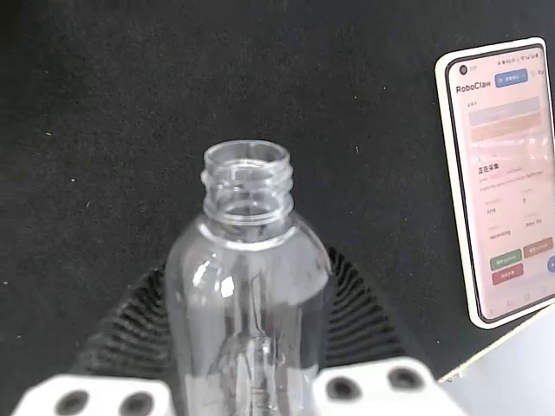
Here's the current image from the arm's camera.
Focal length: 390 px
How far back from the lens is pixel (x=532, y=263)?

Around 24.6 centimetres

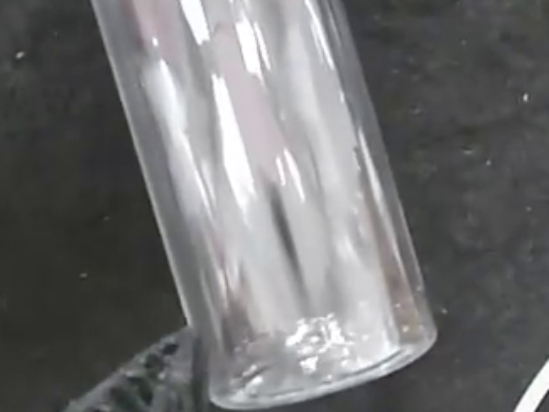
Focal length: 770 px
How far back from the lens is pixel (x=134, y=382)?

Around 11.1 centimetres

